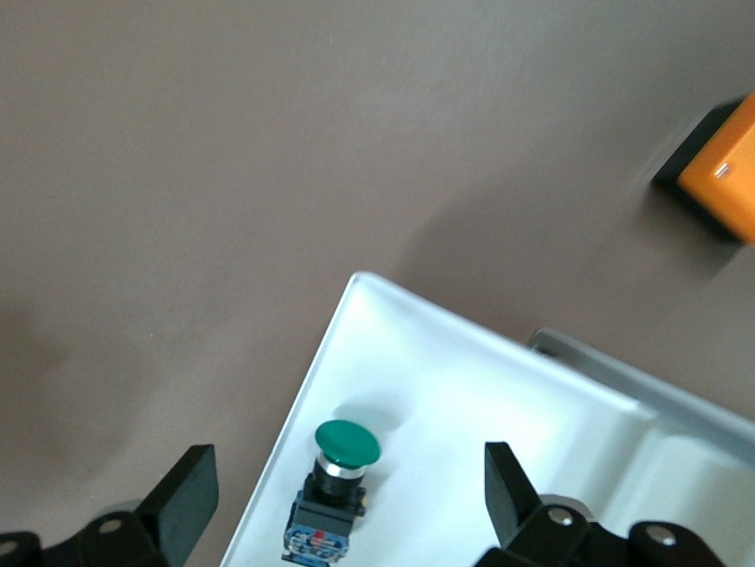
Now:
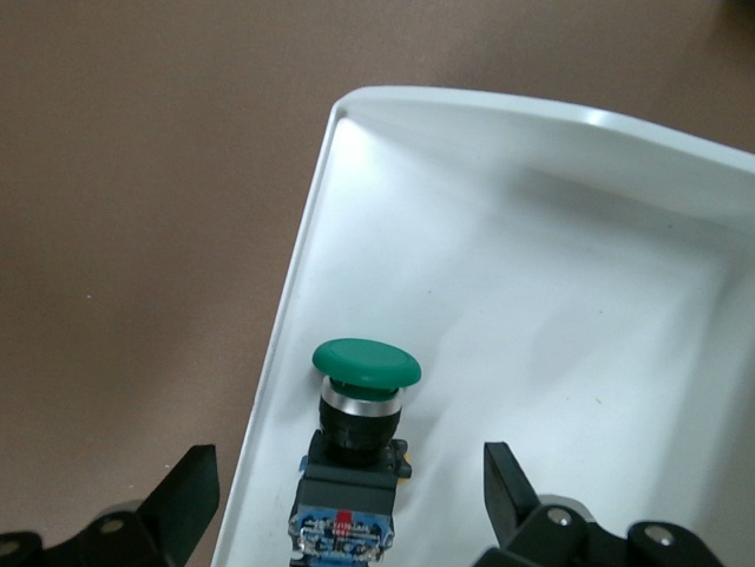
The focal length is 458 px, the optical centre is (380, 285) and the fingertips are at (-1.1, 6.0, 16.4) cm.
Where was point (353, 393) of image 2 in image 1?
[336, 462]
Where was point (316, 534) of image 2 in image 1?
[300, 542]
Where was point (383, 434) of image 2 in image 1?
[351, 487]
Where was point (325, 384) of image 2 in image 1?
[319, 451]
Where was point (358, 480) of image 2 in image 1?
[331, 513]
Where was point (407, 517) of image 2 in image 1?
[359, 537]
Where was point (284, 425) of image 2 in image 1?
[288, 466]
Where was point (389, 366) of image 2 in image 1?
[361, 448]
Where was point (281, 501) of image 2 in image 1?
[278, 513]
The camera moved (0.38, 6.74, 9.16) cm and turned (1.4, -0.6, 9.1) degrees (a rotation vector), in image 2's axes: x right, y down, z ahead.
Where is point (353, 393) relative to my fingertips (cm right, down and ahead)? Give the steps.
In image 1: (336, 462)
Lens distortion: small
Corrected for the turn = (336, 462) rotated by (-1.4, 0.6, -9.1) degrees = (370, 479)
Disparity in y = 479 - 393 = 86 px
Pixels from centre = 479 - 285 = 194 px
Depth = (focal length * move down - pixels from centre * move ahead) / disparity = (458 * 6.74 - 194 * 9.16) / 86 = (3086.92 - 1777.04) / 86 = 1309.88 / 86 = 15.2 cm
Right of the camera = (x - centre x) * depth / focal length = (353 - 380) * 15.2 / 458 = -0.9 cm
Down from the camera = (y - centre y) * depth / focal length = (393 - 285) * 15.2 / 458 = 3.6 cm
Offset = (right, down, depth) - fingertips = (-0.9, 3.6, 15.2) - (-1.1, 6.0, 16.4) = (0.2, -2.4, -1.2) cm
If I closed now, would that point be between the fingertips? no
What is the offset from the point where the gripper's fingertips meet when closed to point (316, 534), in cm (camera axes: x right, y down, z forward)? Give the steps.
In image 1: (300, 542)
Lens distortion: small
Corrected for the turn = (300, 542) rotated by (-1.4, 0.6, -9.1) degrees = (347, 566)
Disparity in y = 566 - 534 = 32 px
Pixels from centre = 566 - 285 = 281 px
Depth = (focal length * move down - pixels from centre * move ahead) / disparity = (458 * 6.74 - 281 * 9.16) / 32 = (3086.92 - 2573.96) / 32 = 512.96 / 32 = 16.0 cm
Right of the camera = (x - centre x) * depth / focal length = (316 - 380) * 16.0 / 458 = -2.2 cm
Down from the camera = (y - centre y) * depth / focal length = (534 - 285) * 16.0 / 458 = 8.7 cm
Offset = (right, down, depth) - fingertips = (-2.2, 8.7, 16.0) - (-1.1, 6.0, 16.4) = (-1.1, 2.7, -0.4) cm
If I closed now, would that point be between the fingertips? no
